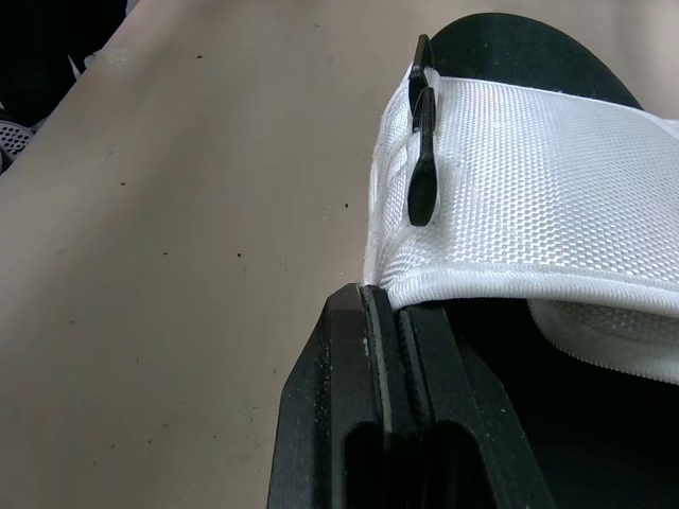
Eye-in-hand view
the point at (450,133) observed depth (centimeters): 9.8
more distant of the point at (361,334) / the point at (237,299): point at (237,299)
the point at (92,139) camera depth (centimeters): 15.3
